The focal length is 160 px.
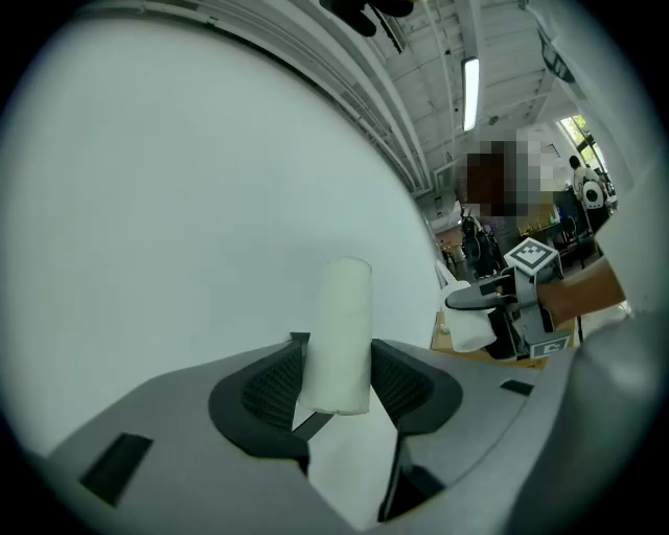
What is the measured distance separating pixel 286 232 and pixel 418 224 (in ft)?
7.501

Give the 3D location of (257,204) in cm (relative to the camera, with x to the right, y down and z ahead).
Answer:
(-13.6, -10.7, 25.1)

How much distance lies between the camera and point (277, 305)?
0.228 m

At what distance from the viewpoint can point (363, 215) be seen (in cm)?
59.0

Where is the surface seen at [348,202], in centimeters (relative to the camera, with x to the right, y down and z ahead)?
(4.7, -21.9, 52.6)

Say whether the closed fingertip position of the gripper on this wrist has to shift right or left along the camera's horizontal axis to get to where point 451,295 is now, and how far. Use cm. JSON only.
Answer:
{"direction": "right", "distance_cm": 18.1}

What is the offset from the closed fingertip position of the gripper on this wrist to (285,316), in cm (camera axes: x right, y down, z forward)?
(-8.4, 2.6, 12.2)

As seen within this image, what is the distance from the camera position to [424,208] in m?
4.342

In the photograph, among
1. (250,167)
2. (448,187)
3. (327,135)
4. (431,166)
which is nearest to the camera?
(250,167)

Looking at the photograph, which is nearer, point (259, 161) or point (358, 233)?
point (259, 161)

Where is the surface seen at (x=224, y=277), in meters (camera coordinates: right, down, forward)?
(-0.144, 0.016, 0.181)

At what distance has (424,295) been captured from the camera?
106.0cm

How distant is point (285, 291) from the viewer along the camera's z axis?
0.247 m

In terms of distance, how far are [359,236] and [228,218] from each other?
384mm

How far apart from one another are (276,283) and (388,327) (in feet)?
1.302

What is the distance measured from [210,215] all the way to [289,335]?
212mm

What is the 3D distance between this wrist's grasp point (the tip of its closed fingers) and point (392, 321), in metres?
0.473

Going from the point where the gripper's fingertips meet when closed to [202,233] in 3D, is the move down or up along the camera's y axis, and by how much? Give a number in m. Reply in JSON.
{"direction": "up", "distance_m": 0.095}

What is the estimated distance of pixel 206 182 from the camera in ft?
0.612

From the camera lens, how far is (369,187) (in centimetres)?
78.7

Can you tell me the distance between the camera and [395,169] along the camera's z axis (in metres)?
2.323

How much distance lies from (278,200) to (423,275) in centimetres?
130.4

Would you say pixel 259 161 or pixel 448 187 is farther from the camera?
pixel 448 187

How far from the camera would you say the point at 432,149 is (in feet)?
7.563

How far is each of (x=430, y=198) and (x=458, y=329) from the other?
467.5cm

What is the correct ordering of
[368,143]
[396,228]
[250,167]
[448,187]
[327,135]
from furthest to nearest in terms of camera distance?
[448,187]
[368,143]
[396,228]
[327,135]
[250,167]
